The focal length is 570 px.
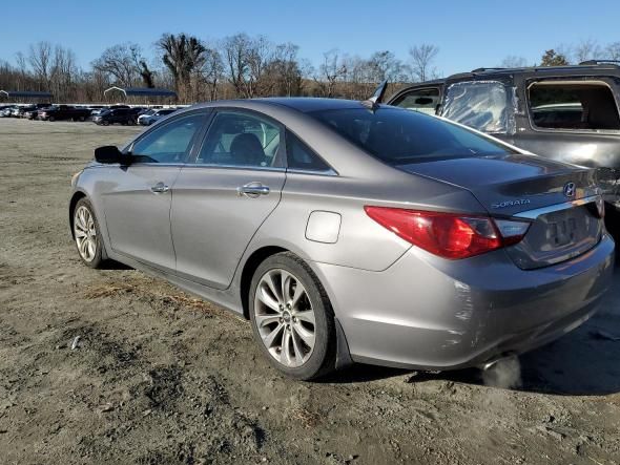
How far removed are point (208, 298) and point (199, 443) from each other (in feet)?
4.19

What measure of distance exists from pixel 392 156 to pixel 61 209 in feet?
22.7

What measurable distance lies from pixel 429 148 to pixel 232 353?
1755mm

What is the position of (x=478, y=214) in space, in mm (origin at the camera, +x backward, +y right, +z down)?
(-2589, 765, -81)

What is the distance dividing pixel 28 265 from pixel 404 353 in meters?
4.23

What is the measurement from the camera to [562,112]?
19.8 feet

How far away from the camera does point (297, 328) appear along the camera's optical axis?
3192 mm

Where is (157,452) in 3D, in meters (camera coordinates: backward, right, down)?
(-2.59, -0.69, 0.99)

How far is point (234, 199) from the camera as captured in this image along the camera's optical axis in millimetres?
3491

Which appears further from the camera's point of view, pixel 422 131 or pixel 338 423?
pixel 422 131

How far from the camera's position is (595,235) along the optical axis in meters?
3.20

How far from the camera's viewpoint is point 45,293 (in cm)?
473

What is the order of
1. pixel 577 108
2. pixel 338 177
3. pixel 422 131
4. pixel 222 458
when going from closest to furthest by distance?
pixel 222 458 < pixel 338 177 < pixel 422 131 < pixel 577 108

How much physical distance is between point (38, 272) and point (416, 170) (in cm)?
394

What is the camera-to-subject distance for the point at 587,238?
3.12 m

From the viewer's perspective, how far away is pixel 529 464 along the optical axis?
2.50m

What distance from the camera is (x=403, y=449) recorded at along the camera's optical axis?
2.61 metres

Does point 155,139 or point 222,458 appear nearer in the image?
point 222,458

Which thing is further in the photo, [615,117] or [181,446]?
[615,117]

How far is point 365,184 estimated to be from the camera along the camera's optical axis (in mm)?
2891

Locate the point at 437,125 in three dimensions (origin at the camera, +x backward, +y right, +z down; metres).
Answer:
(-3.89, 0.87, -0.73)

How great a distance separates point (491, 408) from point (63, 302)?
3.27 m

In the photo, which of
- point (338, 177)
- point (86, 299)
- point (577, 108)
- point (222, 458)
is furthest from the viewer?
point (577, 108)
